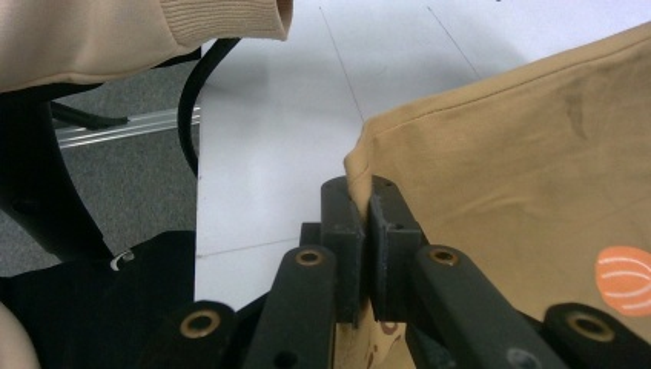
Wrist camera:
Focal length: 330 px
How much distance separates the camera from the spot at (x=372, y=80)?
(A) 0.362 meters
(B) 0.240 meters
B
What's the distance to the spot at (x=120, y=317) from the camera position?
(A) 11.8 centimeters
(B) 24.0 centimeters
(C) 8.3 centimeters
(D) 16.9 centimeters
B
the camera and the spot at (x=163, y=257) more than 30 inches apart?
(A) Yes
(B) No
B
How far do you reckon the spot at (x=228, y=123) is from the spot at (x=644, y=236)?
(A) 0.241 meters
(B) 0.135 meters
A
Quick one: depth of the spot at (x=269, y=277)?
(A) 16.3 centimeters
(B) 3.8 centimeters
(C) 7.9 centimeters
A
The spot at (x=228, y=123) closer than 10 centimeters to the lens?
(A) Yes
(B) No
B
